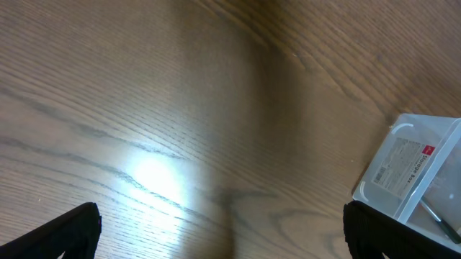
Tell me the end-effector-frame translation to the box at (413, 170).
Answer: 24 cm to the right, then 11 cm down, then 18 cm forward
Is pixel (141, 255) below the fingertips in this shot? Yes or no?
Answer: yes
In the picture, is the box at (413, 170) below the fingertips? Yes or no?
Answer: no
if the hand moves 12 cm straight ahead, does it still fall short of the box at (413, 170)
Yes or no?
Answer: yes
